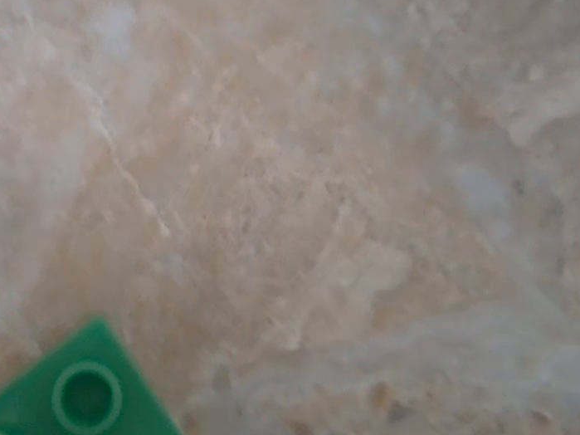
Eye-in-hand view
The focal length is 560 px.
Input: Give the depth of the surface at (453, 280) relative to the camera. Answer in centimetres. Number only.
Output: 12.3
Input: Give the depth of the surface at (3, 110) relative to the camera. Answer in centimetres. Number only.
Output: 9.8
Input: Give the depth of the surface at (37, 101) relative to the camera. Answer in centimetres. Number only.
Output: 10.0
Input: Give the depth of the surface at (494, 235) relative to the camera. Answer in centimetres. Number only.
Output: 12.7
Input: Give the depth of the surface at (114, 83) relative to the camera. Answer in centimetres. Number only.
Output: 10.5
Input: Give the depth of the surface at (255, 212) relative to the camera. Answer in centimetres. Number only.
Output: 11.1
